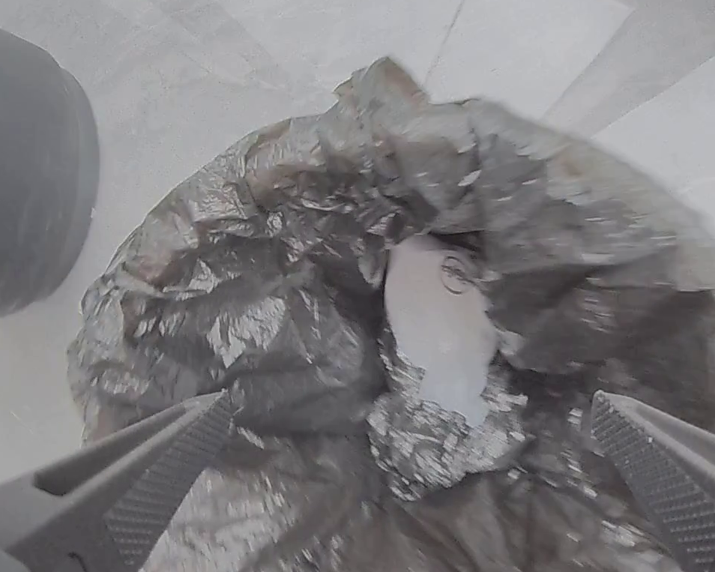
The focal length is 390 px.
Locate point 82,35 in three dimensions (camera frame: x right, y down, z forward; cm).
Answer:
(-36.1, -29.1, 37.0)

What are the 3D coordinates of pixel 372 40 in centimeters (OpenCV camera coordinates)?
(1.0, -22.7, 31.6)

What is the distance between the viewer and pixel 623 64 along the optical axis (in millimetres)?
272

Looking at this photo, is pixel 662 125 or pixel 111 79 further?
pixel 111 79

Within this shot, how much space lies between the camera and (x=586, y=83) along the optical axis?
28.4 cm

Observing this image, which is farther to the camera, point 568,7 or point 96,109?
point 96,109

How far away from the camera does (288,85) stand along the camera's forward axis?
33.9cm

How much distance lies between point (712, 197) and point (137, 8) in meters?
0.661

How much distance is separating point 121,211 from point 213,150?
13.5 centimetres

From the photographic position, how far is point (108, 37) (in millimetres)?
364

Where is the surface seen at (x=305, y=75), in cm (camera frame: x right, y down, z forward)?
(-5.4, -19.7, 33.4)

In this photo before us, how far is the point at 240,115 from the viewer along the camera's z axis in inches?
13.88

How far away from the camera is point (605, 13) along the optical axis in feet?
0.873

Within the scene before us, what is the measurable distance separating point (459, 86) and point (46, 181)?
394 mm

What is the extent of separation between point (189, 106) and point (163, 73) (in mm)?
58

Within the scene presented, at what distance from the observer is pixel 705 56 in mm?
249

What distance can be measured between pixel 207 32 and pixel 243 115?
0.361ft

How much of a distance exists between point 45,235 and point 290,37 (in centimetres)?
31.1

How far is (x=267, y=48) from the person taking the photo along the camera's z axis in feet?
1.104

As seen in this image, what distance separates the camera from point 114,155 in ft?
1.269

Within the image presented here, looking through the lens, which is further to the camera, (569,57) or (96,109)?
(96,109)
